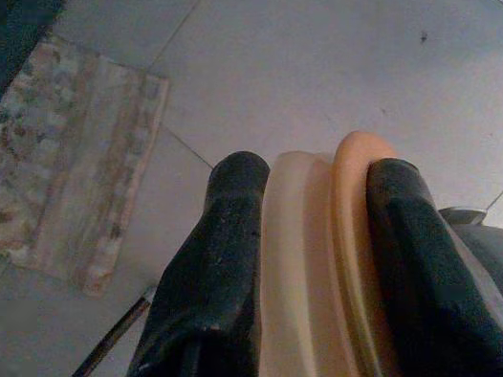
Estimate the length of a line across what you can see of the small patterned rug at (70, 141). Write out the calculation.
Real span ≈ 42.2 cm
Endpoints: (30, 267), (99, 55)
Span in the image = √((99 − 30)² + (267 − 55)²) = 223 px
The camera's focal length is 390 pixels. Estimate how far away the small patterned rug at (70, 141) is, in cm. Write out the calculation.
Depth = focal length × real span / span in the image = 390 × 42.2 / 223 = 73.8 cm
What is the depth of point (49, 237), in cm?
72.4
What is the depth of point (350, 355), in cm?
6.4
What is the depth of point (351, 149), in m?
0.097
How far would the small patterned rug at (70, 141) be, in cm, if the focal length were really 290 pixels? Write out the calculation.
Depth = focal length × real span / span in the image = 290 × 42.2 / 223 = 54.9 cm
